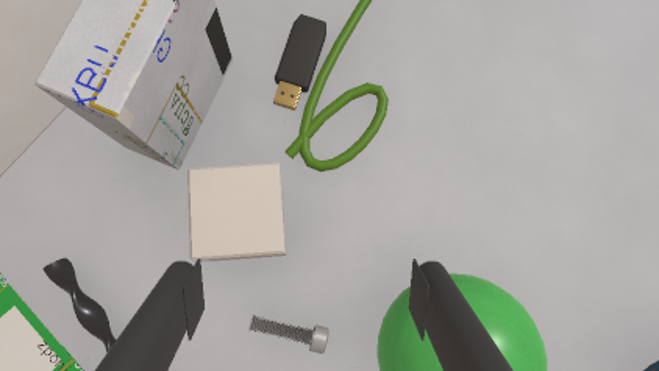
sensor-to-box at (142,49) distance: 14.1 centimeters
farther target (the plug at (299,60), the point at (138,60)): the plug at (299,60)
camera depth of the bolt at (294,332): 19.2 centimeters
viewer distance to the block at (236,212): 17.0 centimeters
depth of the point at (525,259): 21.7 centimeters
